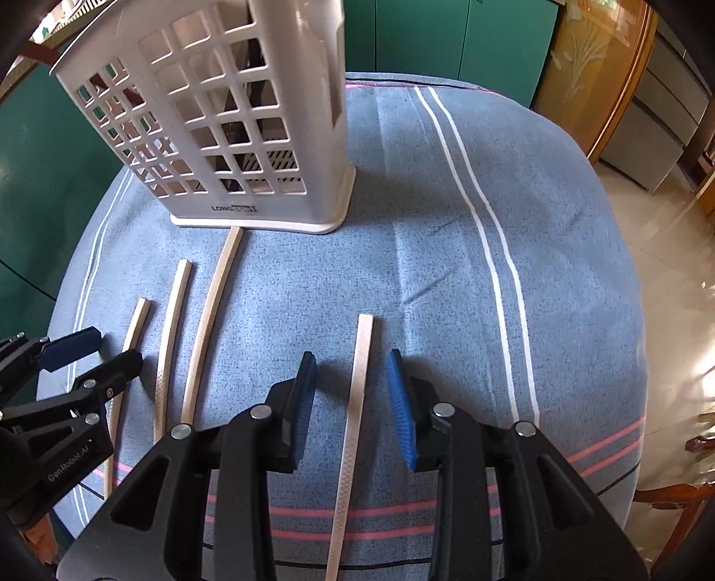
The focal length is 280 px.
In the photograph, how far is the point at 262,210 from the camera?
0.491ft

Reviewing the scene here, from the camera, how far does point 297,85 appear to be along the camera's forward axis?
0.08 metres

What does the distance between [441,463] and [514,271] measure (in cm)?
11.9

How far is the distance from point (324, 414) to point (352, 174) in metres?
0.14

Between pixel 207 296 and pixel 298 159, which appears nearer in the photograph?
pixel 298 159

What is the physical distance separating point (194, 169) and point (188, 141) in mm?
21

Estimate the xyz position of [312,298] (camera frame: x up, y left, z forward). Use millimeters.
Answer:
(-4, 22, 143)

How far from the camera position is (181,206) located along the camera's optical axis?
0.501ft

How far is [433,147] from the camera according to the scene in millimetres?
181

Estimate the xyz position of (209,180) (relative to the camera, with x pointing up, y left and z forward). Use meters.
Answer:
(0.060, 0.079, 0.126)

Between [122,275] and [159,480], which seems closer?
[159,480]

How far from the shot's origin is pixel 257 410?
7.7 cm

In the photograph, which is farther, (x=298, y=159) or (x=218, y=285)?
(x=218, y=285)

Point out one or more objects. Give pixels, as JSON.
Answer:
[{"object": "glossy tiled floor", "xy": [661, 223]}]

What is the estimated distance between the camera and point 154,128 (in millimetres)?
90

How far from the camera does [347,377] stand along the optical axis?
0.415 ft

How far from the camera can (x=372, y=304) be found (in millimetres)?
140

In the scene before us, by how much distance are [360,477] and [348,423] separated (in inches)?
1.09
